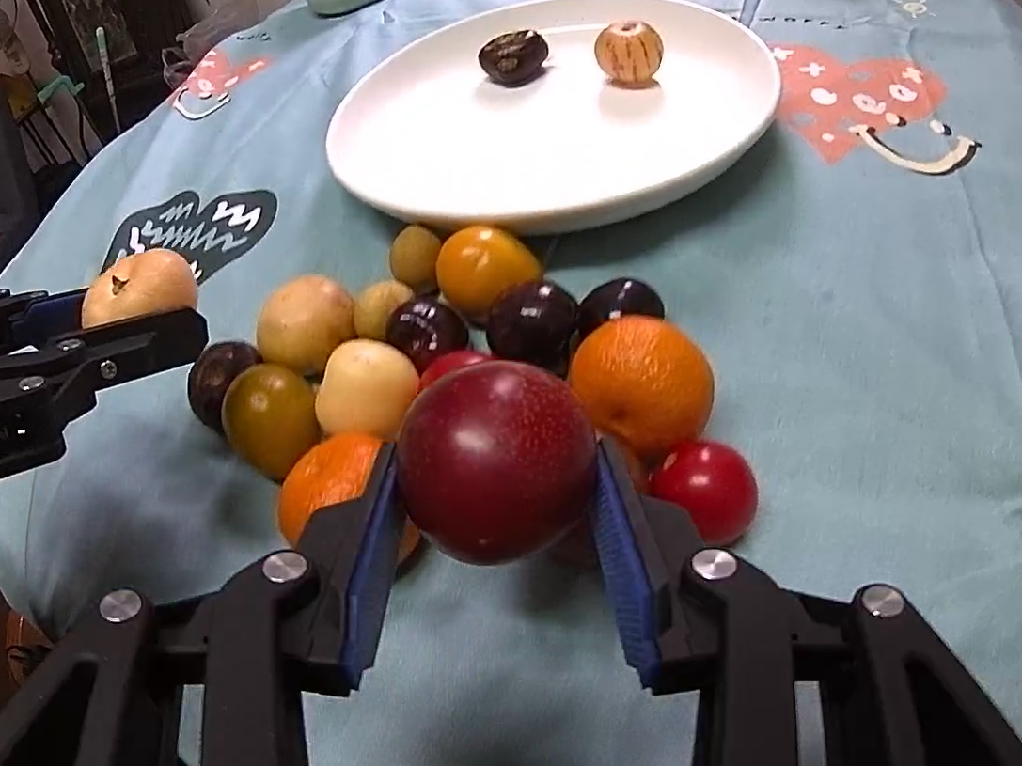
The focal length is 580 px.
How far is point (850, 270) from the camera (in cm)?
20.6
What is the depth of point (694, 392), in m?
0.156
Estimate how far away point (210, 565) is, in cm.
17.8
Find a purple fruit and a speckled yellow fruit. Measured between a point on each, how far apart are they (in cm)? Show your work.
Purple fruit: at (621, 296), depth: about 19.9 cm
Speckled yellow fruit: at (480, 262), depth: about 21.5 cm
Gap in the image plane: about 5.1 cm
Depth gap = 21.5 - 19.9 = 1.6 cm
Total distance = sqrt(gap in the image plane^2 + depth gap^2) = sqrt(5.1^2 + 1.6^2) = 5.3 cm
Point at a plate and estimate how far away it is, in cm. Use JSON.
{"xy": [428, 139], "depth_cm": 33.2}
